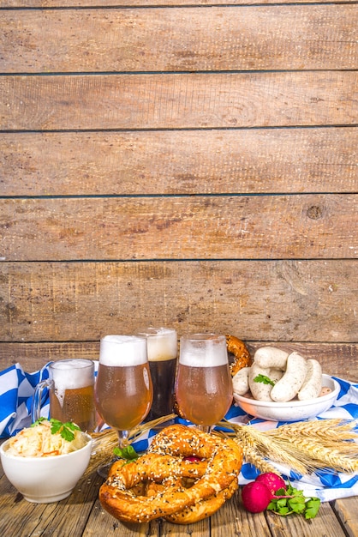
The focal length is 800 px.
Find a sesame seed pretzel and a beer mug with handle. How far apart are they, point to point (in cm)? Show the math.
Sesame seed pretzel: at (175, 478), depth ≈ 91.2 cm
Beer mug with handle: at (68, 393), depth ≈ 106.8 cm
Gap across the image ≈ 15.9 cm
Depth gap = 106.8 - 91.2 = 15.6 cm
Straight-line distance = √(gap across the image² + depth gap²) = √(15.9² + 15.6²) = 22.3 cm
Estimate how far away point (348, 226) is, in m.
1.299
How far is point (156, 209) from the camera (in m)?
1.308
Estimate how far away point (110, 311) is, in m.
1.319
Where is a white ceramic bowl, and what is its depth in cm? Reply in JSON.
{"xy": [291, 405], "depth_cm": 107.1}
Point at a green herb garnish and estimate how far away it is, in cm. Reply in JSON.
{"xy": [294, 503], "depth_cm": 90.5}
